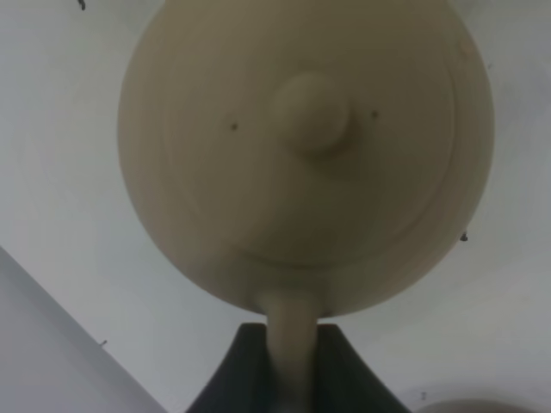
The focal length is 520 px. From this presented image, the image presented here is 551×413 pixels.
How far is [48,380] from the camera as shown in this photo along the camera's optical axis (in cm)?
31.3

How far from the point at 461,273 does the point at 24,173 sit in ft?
0.76

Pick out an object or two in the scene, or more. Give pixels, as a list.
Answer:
- lid knob [310,112]

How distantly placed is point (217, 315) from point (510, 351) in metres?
0.15

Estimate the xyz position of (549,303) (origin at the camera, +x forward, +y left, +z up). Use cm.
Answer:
(20.6, -10.7, -3.8)

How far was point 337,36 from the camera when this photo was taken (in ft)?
0.35

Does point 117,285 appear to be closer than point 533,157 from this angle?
No

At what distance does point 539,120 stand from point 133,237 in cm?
20.3

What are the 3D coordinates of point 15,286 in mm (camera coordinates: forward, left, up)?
(333, 164, -51)

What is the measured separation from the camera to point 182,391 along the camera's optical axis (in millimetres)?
325

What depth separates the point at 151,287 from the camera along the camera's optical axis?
0.30 meters

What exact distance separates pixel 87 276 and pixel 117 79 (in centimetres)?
14.0

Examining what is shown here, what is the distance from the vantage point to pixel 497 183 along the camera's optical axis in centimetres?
18.6

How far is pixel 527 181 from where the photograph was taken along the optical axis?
181mm

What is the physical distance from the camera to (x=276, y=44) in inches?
4.17

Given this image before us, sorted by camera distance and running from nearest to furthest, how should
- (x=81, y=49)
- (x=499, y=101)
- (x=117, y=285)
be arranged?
(x=499, y=101)
(x=81, y=49)
(x=117, y=285)

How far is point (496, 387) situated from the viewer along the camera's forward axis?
24.5 centimetres

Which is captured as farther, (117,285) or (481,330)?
(117,285)
